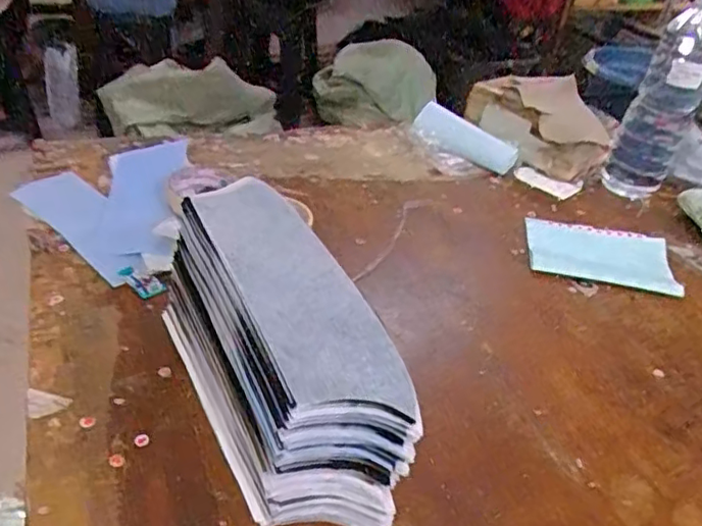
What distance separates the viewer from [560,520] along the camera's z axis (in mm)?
444

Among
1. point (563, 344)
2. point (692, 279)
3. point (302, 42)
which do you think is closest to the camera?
point (563, 344)

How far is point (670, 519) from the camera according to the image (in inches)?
17.99

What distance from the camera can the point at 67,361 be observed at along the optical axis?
1.670ft

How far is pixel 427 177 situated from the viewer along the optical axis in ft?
2.781

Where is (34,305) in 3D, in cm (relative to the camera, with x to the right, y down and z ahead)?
(-28.6, 3.8, 54.2)

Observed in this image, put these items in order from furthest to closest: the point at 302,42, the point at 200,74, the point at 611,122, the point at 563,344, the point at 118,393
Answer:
the point at 302,42
the point at 200,74
the point at 611,122
the point at 563,344
the point at 118,393

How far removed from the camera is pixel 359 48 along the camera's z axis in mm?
2265

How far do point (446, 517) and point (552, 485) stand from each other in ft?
0.308

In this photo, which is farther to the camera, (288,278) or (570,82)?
(570,82)

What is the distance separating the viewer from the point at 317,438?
0.362 m

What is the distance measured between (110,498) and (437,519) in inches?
8.82

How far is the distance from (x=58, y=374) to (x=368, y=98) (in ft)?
6.903

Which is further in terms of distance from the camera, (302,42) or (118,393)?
(302,42)

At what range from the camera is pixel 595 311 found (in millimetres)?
653

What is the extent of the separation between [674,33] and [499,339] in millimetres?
446

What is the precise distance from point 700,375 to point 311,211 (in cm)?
42.1

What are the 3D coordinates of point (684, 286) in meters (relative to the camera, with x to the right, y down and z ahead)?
(0.360, 0.026, 0.688)

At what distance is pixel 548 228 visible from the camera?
777mm

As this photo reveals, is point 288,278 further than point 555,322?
No

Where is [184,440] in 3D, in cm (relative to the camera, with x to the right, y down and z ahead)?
(-12.6, 13.4, 45.8)

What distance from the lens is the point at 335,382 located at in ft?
1.183

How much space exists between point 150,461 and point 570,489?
31.2 centimetres
